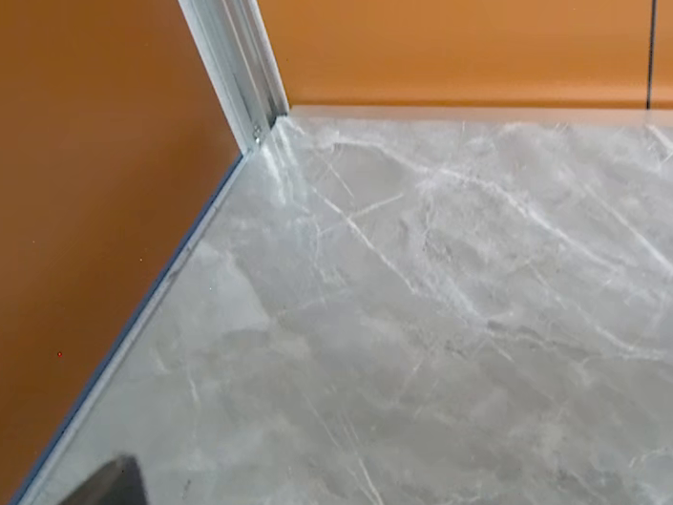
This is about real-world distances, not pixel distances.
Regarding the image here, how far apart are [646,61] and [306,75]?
291mm

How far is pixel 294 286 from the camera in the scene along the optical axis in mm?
425

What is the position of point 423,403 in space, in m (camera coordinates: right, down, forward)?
(0.048, 0.071, 0.347)

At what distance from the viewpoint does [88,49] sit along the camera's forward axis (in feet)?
1.42

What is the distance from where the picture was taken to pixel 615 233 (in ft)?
1.24

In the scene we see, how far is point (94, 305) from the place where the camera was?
0.46 metres

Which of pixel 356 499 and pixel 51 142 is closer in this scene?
pixel 356 499

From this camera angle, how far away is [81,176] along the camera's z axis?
1.442 feet

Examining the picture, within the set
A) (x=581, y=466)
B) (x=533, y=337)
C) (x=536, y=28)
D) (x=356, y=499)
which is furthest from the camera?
(x=536, y=28)

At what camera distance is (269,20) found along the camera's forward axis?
0.54 m

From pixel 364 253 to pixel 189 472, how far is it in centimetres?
14.7

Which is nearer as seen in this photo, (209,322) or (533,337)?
(533,337)

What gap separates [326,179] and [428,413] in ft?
0.65

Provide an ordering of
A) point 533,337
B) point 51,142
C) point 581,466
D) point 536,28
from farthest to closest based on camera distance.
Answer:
point 536,28
point 51,142
point 533,337
point 581,466

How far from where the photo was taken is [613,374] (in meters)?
0.32

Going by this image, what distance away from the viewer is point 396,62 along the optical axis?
0.53 m

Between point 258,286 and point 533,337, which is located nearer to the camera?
point 533,337

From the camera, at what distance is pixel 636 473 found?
0.29 m

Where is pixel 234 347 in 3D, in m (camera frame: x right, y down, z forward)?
(-0.055, 0.048, 0.408)

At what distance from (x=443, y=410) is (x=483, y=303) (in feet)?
0.21

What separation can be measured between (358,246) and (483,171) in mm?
102

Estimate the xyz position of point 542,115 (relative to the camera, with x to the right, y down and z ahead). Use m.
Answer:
(0.159, -0.099, 0.467)

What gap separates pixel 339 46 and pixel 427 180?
0.16 meters
